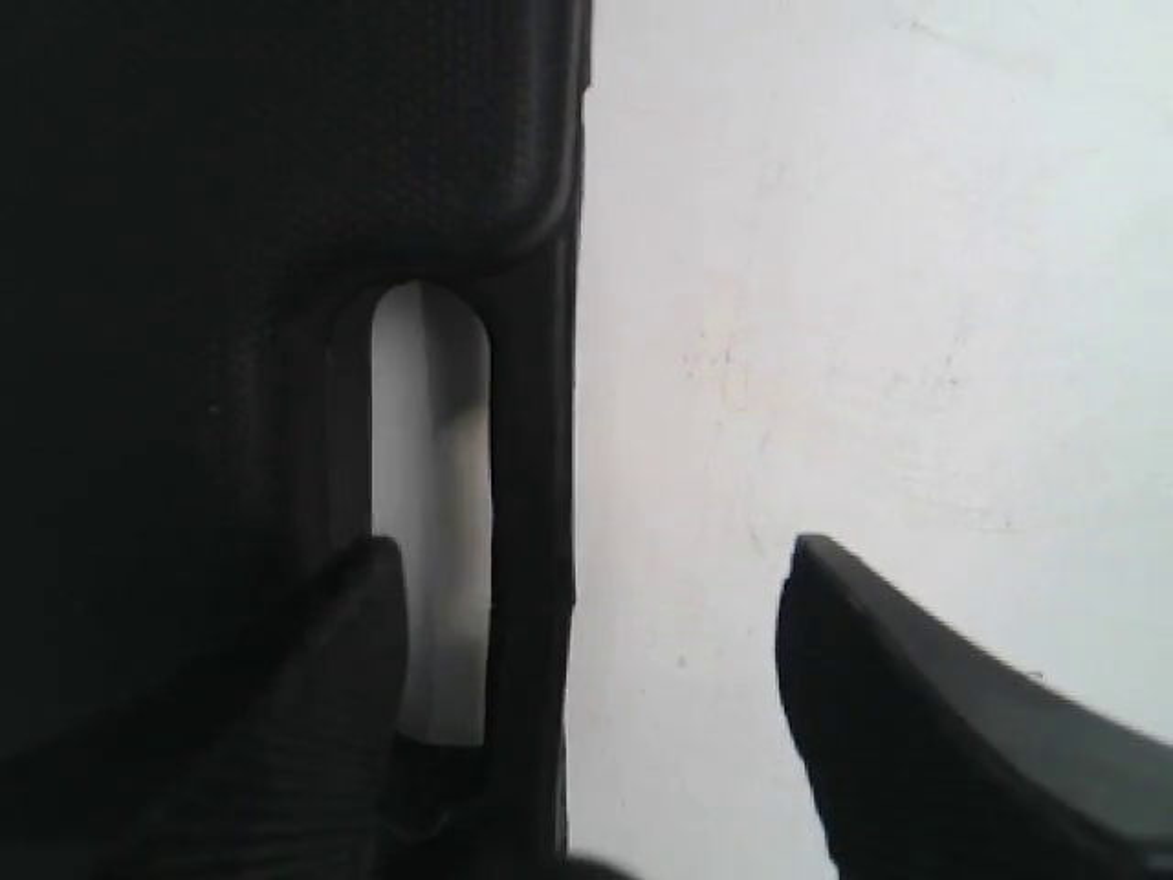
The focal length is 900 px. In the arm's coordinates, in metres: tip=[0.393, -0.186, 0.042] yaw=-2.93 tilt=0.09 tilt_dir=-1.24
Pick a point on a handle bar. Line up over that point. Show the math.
Handle bar: at (526, 477)
Spot straight below the gripper: (594, 457)
Gap right in the image ≈ -0.010 m
Gap up in the image ≈ 0.014 m (measured parallel to the ground, though from here the point appears below the landing spot)
Image right, in the arm's axes = (cos(yaw), sin(yaw)) = (cos(-2.93), sin(-2.93)) = (-0.978, -0.210)
Image up, in the arm's axes = (-sin(yaw), cos(yaw)) = (0.210, -0.978)
Move = gap right · image right + gap up · image up = -0.010 · (-0.978, -0.210) + 0.014 · (0.210, -0.978) = (0.013, -0.012) m
New position = tip + move = (0.393, -0.186) + (0.013, -0.012) = (0.406, -0.198) m
Length of the move = √(0.013² + (-0.012)²) = 0.018 m
Lined up before moving (within 0.02 m)? 0.018 < 0.02, so yes
